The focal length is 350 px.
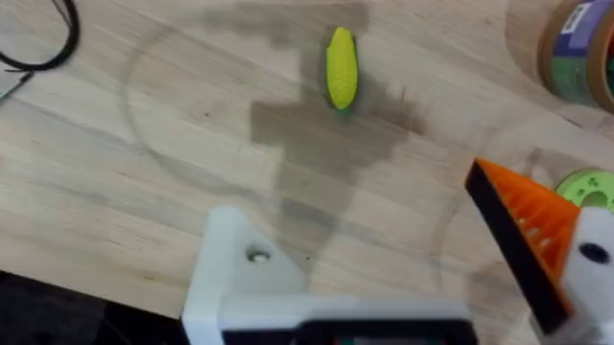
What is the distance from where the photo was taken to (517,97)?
432 mm

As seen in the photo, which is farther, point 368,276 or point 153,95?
point 368,276

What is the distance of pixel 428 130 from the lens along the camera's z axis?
1.421 ft

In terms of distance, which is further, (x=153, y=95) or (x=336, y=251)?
(x=336, y=251)

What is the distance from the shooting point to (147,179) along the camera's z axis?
41.8 cm

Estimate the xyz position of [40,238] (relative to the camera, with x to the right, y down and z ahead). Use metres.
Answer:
(-0.319, 0.075, 0.422)

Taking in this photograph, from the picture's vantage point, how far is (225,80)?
40.3 cm

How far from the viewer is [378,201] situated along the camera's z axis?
1.464 ft

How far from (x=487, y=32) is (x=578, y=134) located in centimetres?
18.1

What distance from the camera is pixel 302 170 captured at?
0.431m

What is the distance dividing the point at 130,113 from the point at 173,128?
0.161 ft

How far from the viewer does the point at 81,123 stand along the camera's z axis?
15.71 inches

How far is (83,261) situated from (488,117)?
0.533 m

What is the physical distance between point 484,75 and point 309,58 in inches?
8.45

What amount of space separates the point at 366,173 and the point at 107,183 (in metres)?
0.313

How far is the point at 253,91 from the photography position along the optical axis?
1.338 ft

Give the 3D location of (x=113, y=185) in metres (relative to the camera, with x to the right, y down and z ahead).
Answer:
(-0.227, 0.011, 0.416)

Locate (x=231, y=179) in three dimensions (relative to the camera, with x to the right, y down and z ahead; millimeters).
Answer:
(-89, 4, 426)

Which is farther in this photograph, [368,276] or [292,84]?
[368,276]

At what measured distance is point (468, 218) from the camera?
18.10 inches

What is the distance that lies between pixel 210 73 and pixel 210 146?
84 millimetres
